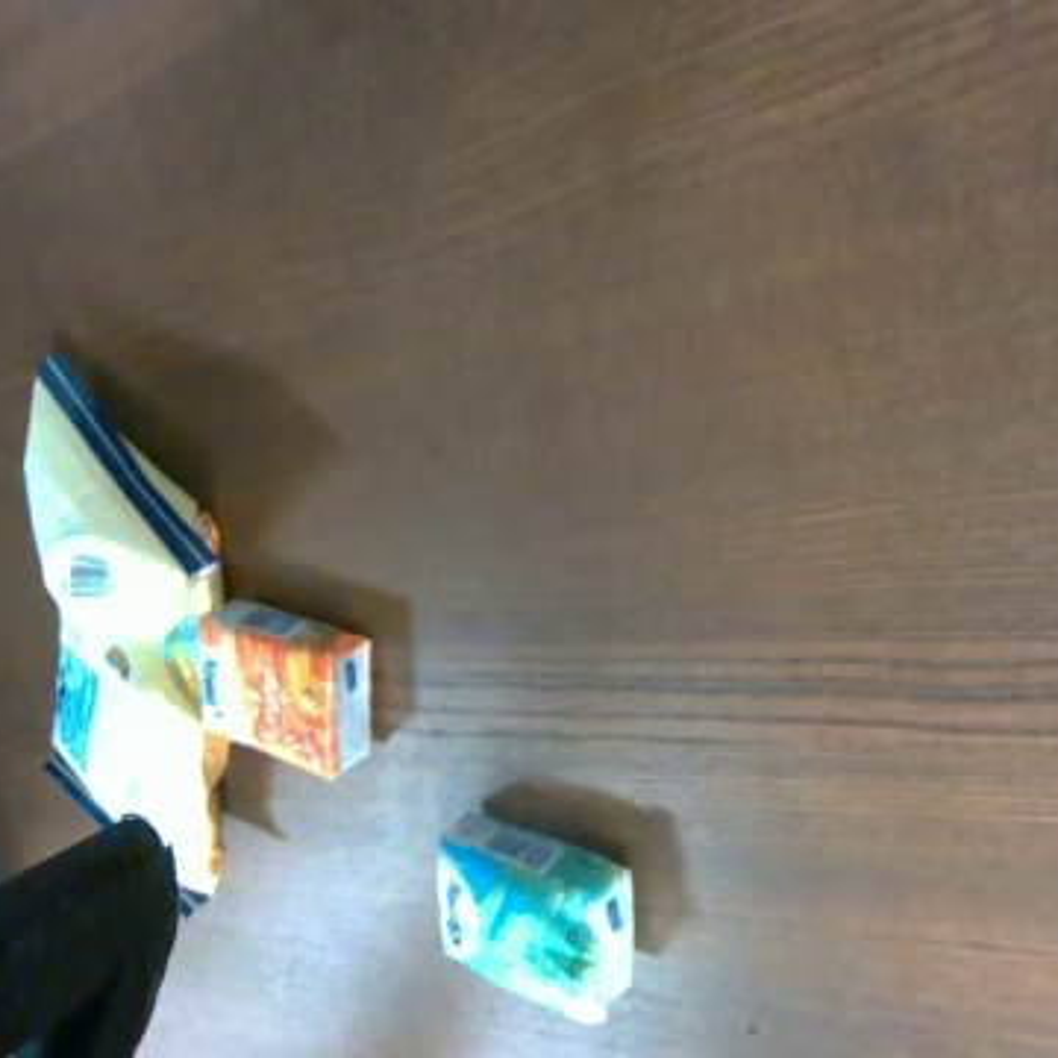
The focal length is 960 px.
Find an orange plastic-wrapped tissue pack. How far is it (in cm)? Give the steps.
Pixel: (286, 665)
Endpoints: (200, 661), (368, 714)
Apparent size = sqrt((368 - 200)^2 + (714 - 661)^2) = 176 px
Physical size: about 7.4 cm
Depth = focal length * physical size / apparent size = 960 * 7.4 / 176 = 40.4 cm
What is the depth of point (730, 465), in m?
0.287
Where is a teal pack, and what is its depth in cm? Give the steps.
Pixel: (533, 894)
Endpoints: (438, 886), (630, 952)
Apparent size = sqrt((630 - 438)^2 + (952 - 886)^2) = 203 px
Physical size: about 7.5 cm
Depth = focal length * physical size / apparent size = 960 * 7.5 / 203 = 35.5 cm
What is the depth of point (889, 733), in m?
0.285
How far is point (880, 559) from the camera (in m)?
0.273
